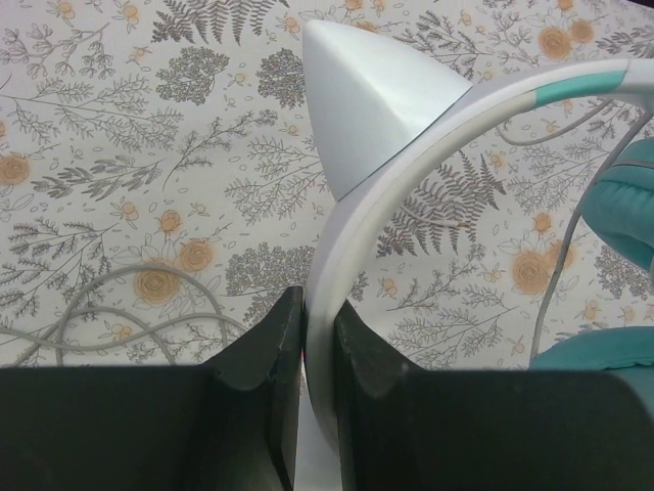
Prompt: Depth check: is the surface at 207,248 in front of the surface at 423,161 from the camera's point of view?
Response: no

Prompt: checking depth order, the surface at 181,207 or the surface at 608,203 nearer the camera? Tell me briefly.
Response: The surface at 608,203 is closer.

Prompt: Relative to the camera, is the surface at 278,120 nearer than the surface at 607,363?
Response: no

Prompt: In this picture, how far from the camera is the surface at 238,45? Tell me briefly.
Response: It's about 39.5 centimetres away.

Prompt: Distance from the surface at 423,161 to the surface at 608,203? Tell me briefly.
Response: It's about 7.7 centimetres.

